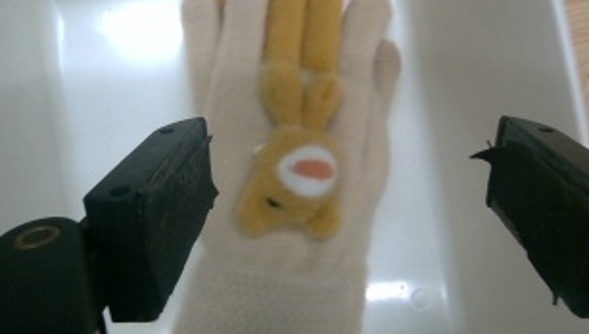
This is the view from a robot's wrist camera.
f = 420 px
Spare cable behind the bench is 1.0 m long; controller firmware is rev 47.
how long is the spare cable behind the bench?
The spare cable is 1.0 m long.
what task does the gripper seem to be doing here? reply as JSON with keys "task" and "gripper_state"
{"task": "likely picking up an item from a container", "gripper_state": "open"}
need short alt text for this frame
Open gripper above a plush-decorated glove in a white tray
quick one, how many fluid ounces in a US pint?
16 US fl oz
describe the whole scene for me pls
A cream knit glove lies in a shiny white tray, with a mustard-yellow plush animal lying upside down on it. Two dark gripper jaws with ragged edges come in from the left and right, held open and not touching anything. The image is a bit blurry, with bright reflections on the tray.
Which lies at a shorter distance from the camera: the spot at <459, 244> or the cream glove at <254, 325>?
the cream glove at <254, 325>
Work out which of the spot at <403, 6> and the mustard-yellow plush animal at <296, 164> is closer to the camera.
the mustard-yellow plush animal at <296, 164>
